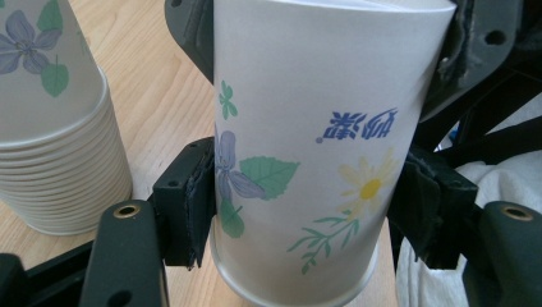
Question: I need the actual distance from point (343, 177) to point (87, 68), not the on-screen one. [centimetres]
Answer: about 12.8 centimetres

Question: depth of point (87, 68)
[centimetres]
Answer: about 12.8 centimetres

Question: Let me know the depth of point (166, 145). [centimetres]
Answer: about 24.8 centimetres

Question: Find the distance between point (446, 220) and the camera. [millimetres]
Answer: about 72 millimetres

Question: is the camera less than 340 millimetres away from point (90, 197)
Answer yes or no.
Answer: yes

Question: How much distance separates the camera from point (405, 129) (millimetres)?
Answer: about 66 millimetres

